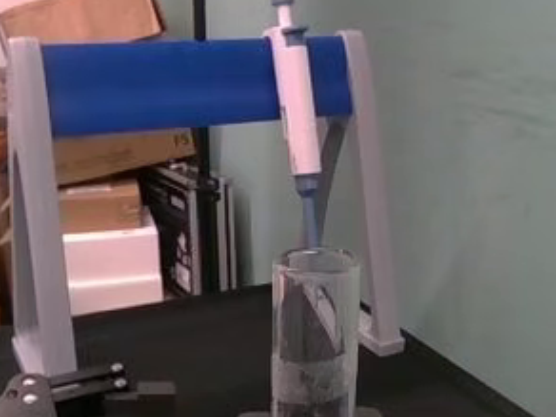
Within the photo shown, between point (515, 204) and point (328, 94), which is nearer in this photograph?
point (328, 94)

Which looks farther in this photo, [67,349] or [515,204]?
[515,204]

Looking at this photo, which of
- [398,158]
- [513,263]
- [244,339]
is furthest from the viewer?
[398,158]

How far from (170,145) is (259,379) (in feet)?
4.220

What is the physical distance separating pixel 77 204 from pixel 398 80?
0.900 m

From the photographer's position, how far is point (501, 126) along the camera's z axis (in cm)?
95.4

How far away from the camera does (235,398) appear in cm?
59.6

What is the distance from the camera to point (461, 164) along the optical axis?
1036 millimetres

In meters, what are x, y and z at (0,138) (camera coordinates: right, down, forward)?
(-0.763, -0.195, 2.041)

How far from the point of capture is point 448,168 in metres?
1.064

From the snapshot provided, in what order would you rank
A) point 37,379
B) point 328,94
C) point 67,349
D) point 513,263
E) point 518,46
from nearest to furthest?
1. point 37,379
2. point 67,349
3. point 328,94
4. point 518,46
5. point 513,263

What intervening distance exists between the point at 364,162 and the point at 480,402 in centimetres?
21.6

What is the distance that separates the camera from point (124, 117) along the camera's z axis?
0.559 meters

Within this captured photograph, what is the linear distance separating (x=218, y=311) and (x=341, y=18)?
0.679m

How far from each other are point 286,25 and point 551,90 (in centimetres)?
41.5

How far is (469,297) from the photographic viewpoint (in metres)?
1.066

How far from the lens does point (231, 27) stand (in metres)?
1.680

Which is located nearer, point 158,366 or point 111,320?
point 158,366

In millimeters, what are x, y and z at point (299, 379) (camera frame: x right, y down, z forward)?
(4, 34, 152)

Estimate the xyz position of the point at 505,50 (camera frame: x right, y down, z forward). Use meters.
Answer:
(0.282, -0.197, 0.926)

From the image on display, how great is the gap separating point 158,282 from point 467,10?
1.043 metres

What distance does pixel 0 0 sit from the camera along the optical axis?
2.492m

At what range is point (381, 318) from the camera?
2.198 feet
